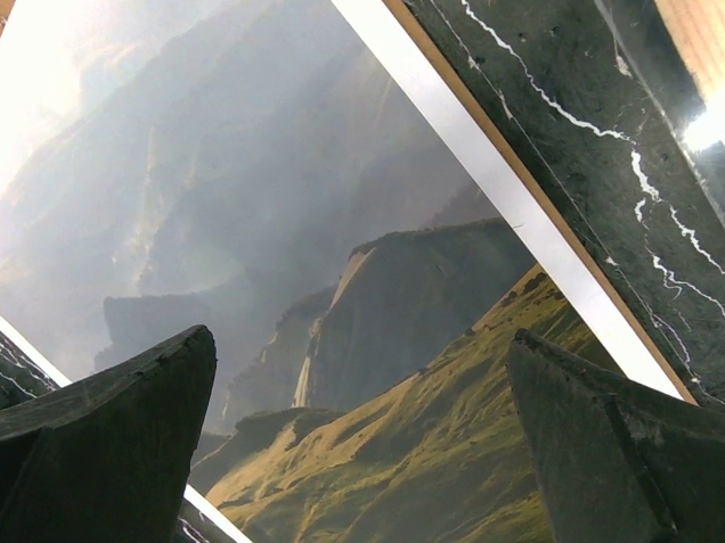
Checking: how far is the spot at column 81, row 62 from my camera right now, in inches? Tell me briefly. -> It's 7.5 in away.
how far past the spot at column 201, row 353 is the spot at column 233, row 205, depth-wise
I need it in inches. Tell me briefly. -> My estimate is 2.5 in.
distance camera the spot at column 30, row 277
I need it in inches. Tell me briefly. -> Roughly 10.5 in from the viewpoint.
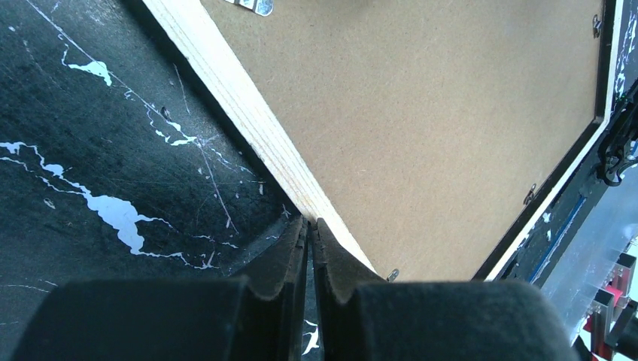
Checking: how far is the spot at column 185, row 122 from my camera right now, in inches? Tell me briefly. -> It's 4.8 in away.
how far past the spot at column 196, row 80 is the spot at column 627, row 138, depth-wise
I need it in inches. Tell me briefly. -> My estimate is 13.0 in.
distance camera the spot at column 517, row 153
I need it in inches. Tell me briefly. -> Roughly 10.6 in from the viewpoint.
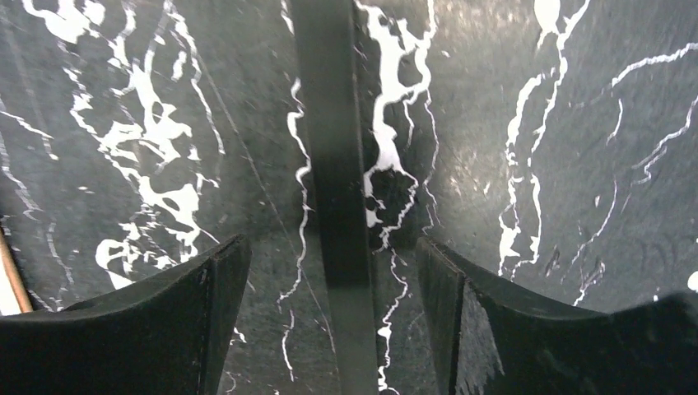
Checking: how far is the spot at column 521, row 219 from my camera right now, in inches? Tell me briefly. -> It's 6.3 in away.
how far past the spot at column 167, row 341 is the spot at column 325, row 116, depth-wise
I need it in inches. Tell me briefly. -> My estimate is 2.6 in.
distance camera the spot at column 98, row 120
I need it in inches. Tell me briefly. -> Roughly 6.1 in from the viewpoint.
